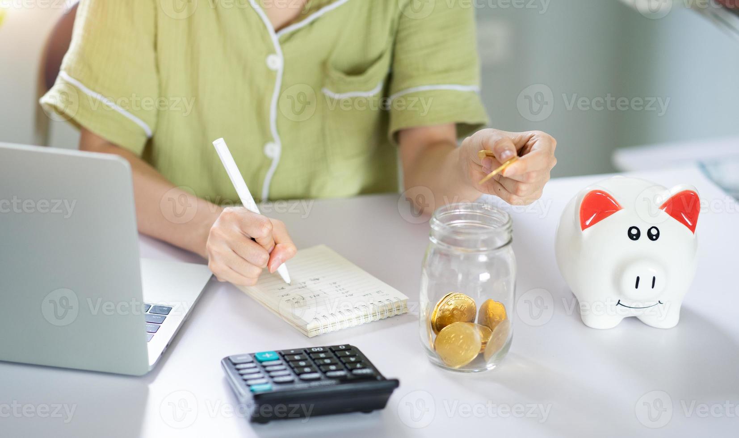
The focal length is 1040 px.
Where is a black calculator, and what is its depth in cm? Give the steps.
Location: (307, 382)
Opposite edges: (228, 381), (398, 382)
Span in pixels = sqrt((398 - 228)**2 + (382 - 381)**2) = 170 px
Actual span ~ 12.5 cm
Distance from the camera = focal length * actual span / span in pixels = 1040 * 12.5 / 170 = 76.5 cm
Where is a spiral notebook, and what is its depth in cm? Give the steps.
Location: (326, 294)
Opposite edges: (239, 287), (406, 300)
Span in pixels = sqrt((406 - 239)**2 + (300 - 287)**2) = 168 px
Actual span ~ 14.7 cm
Distance from the camera = focal length * actual span / span in pixels = 1040 * 14.7 / 168 = 91.0 cm
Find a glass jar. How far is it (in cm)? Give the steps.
Location: (468, 287)
Opposite edges: (463, 371), (472, 202)
Span in pixels = sqrt((472 - 463)**2 + (371 - 202)**2) = 169 px
Actual span ~ 13.5 cm
Distance from the camera = focal length * actual span / span in pixels = 1040 * 13.5 / 169 = 83.1 cm
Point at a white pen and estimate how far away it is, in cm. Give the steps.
Location: (242, 190)
Opposite edges: (217, 140), (288, 283)
Span in pixels = sqrt((288 - 217)**2 + (283 - 140)**2) = 160 px
Actual span ~ 14.1 cm
Distance from the camera = focal length * actual span / span in pixels = 1040 * 14.1 / 160 = 91.7 cm
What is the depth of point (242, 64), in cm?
119.0
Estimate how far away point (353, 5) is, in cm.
118.7
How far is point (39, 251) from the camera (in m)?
0.780
